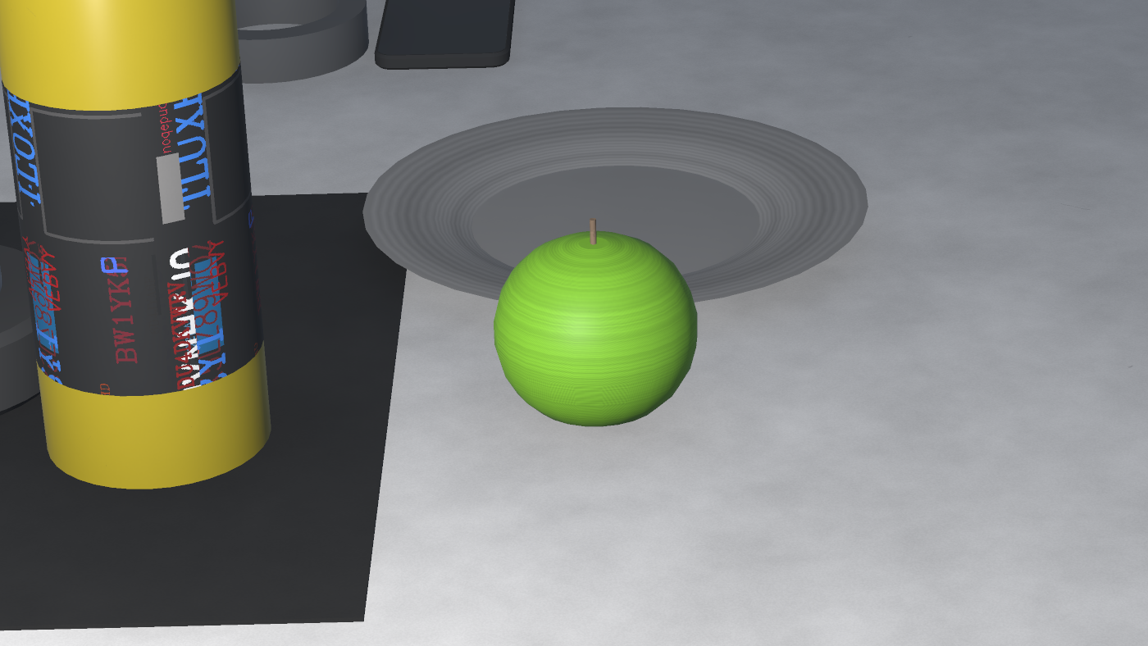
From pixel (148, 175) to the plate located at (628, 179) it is 352 millimetres.
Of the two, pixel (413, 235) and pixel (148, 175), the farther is pixel (413, 235).
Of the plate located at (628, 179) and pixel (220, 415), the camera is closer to pixel (220, 415).
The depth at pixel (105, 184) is 1034 millimetres.
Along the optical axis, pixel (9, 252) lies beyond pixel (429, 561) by 167 millimetres.
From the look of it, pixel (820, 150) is 1335 millimetres from the camera.
